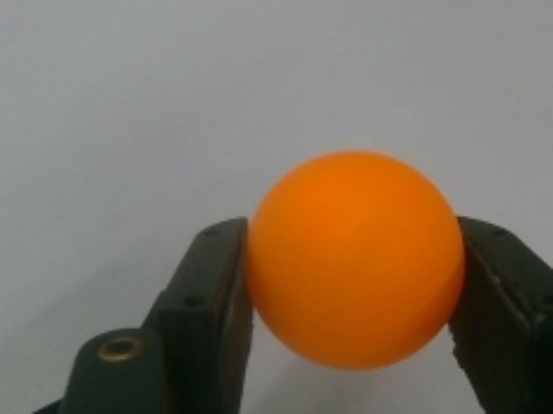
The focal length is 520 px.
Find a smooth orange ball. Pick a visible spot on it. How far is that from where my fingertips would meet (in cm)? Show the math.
Where the fingertips would meet: at (344, 262), depth ≈ 11.4 cm
Smooth orange ball: at (353, 274), depth ≈ 7.1 cm
Forward = object depth - fingertip depth = 7.1 - 11.4 = -4.3 cm
Right of the fingertips ≈ -0.2 cm
Down from the fingertips ≈ -0.1 cm
Distance = √(forward² + right² + down²) = √((-4.3)² + (-0.2)² + (-0.1)²) = 4.3 cm
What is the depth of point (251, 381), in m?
0.147
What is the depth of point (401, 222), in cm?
7.5
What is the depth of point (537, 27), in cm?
24.9
